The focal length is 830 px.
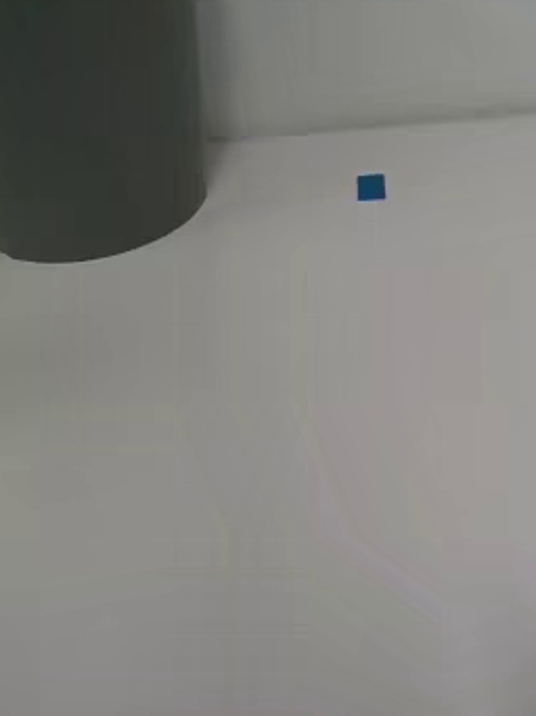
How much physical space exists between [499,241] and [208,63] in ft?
0.939

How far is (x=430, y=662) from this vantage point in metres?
0.282

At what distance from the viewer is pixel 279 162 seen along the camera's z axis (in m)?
0.619

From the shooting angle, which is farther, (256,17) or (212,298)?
(256,17)

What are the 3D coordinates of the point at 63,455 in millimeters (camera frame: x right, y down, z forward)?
(-96, 45, 394)

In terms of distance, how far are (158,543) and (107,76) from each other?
0.878ft

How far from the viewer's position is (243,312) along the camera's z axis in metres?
0.463

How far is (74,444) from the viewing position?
400 millimetres

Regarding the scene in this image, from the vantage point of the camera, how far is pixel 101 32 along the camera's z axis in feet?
1.450

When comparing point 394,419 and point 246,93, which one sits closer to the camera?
point 394,419

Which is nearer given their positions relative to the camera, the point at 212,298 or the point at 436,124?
the point at 212,298

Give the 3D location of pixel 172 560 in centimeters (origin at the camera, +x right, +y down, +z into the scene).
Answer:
(-3.8, 7.9, 33.6)

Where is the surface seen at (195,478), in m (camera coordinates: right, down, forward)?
(-0.032, 0.052, 0.370)

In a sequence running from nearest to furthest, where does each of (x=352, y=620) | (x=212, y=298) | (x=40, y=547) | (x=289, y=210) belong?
(x=352, y=620) < (x=40, y=547) < (x=212, y=298) < (x=289, y=210)

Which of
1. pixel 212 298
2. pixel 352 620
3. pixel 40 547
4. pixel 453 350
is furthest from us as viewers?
pixel 212 298

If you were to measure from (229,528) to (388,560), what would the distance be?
2.61 inches

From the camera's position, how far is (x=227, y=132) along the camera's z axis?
2.190ft

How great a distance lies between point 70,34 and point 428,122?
31.0cm

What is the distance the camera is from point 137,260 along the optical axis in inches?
20.80

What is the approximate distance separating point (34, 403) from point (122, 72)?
194 millimetres

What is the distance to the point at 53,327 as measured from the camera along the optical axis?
479 millimetres

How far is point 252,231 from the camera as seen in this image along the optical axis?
1.763 ft

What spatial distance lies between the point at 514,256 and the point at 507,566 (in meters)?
0.216
